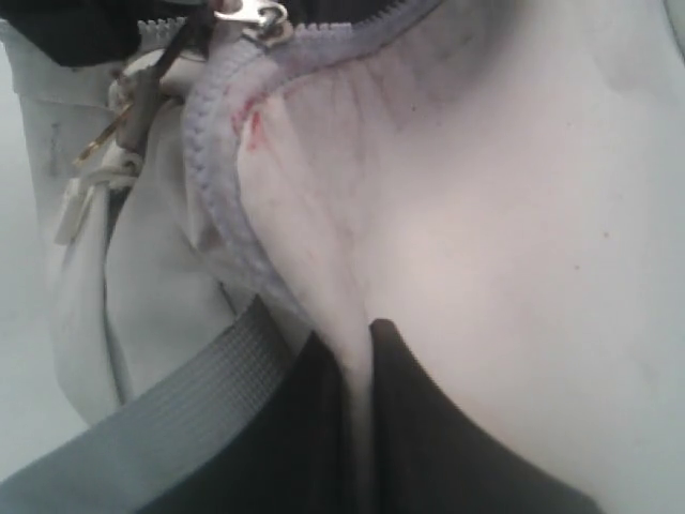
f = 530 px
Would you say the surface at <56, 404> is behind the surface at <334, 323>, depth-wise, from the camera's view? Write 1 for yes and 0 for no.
1

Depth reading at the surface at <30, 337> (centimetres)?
22.3 cm

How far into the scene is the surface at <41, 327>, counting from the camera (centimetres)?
22.5 cm

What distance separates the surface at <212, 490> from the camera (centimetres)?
6.1 cm

